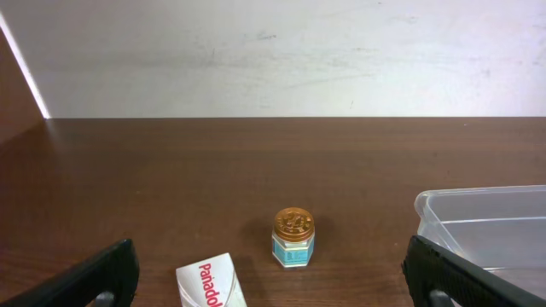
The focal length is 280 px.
Pointing the fingers straight at the box @ [209, 286] calls for a shift of 2 in left and 5 in down.
The photo places the box @ [209, 286] at a depth of 9 in.
The gripper's remaining advance to be level with the round cap is 6 in.
Measured against the claw, the round cap lies right.
